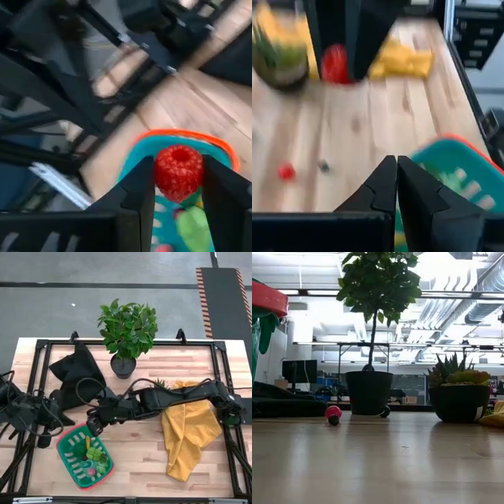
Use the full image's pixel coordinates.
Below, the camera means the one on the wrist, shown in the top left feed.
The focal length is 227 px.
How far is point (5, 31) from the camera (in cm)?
12.3
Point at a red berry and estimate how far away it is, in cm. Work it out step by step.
Position in the image: (178, 171)
Opposite edges: (179, 145), (179, 202)
Span in pixels = 202 - 145 = 57 px
True span ≈ 2.6 cm
Depth = focal length * true span / span in pixels = 227 * 2.6 / 57 = 10.4 cm
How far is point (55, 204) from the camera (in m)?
0.548
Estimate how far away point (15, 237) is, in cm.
3.6
